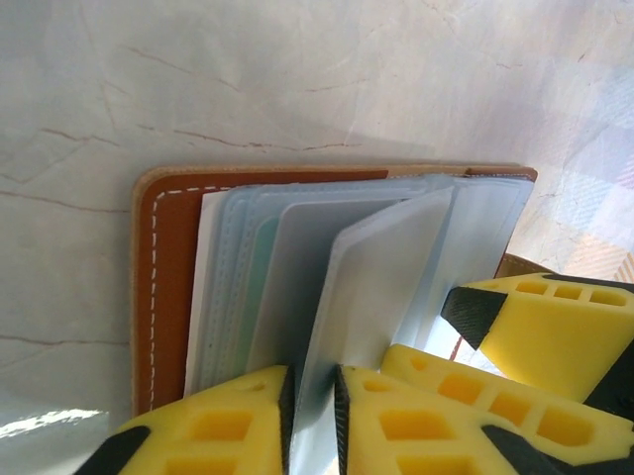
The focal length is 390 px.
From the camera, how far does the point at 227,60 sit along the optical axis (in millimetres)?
62

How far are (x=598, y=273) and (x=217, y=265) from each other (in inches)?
20.44

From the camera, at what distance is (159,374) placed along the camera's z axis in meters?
0.071

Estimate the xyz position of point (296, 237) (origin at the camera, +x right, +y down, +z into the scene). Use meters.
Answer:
(-0.003, 0.000, 0.077)

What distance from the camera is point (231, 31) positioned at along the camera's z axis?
60 mm

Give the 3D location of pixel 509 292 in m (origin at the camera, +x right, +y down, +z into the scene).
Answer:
(0.075, 0.020, 0.146)

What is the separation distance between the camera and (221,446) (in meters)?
0.058

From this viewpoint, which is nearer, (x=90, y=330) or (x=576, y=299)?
(x=90, y=330)

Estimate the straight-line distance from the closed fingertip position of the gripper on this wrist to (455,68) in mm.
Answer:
88

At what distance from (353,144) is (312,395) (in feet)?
0.208

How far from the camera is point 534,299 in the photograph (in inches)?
5.46

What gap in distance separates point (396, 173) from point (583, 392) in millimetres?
107

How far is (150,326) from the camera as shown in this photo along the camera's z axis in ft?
0.217

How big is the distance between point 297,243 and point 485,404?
0.201ft

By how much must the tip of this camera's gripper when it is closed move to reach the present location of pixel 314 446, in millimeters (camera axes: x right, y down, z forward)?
(0, 29, 26)

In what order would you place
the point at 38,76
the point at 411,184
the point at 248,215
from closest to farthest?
1. the point at 38,76
2. the point at 248,215
3. the point at 411,184

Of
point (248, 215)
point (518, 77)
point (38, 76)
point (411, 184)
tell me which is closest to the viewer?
point (38, 76)

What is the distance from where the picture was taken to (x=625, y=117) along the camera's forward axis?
225 mm

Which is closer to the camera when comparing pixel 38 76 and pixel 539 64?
pixel 38 76

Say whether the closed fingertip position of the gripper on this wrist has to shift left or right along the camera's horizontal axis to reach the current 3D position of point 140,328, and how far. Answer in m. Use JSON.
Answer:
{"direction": "left", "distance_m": 0.030}

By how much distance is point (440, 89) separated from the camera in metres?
0.101

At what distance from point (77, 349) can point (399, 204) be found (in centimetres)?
7.3

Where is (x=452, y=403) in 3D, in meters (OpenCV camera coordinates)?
(0.025, 0.030, 0.070)

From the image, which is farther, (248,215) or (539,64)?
(539,64)

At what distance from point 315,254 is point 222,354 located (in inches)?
1.09

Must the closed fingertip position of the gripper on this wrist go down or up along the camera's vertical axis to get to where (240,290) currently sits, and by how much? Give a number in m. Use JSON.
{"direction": "up", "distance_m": 0.025}

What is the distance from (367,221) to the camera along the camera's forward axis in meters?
0.086
